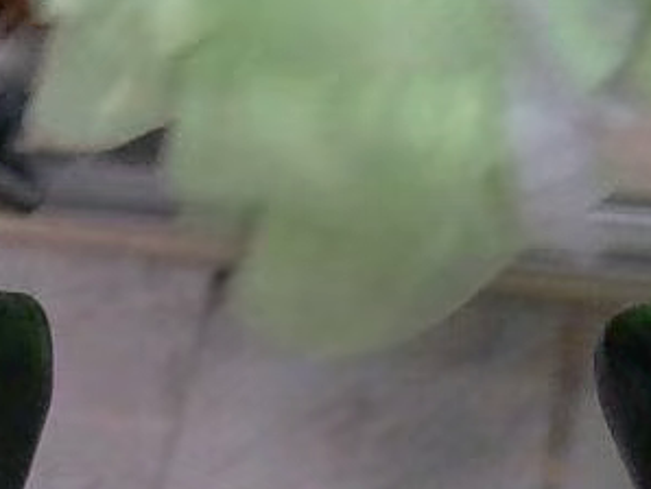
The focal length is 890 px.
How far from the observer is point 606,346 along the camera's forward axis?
100 mm

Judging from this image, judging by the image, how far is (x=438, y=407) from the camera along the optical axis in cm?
66.6

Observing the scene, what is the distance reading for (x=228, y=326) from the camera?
714 mm

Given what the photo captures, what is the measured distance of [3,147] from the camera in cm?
65.0

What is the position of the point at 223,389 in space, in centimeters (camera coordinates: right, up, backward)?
(-8.3, -11.8, -70.6)

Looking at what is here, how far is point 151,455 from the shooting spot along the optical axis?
0.71 metres

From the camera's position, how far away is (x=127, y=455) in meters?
0.72

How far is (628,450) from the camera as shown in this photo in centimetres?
9.7

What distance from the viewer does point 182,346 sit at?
2.360 ft

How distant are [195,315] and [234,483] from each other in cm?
14.0

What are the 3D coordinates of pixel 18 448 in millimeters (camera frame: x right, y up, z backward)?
(-32, -21, -89)

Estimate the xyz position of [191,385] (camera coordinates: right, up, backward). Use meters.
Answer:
(-0.111, -0.116, -0.713)

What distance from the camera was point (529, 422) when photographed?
64.7cm
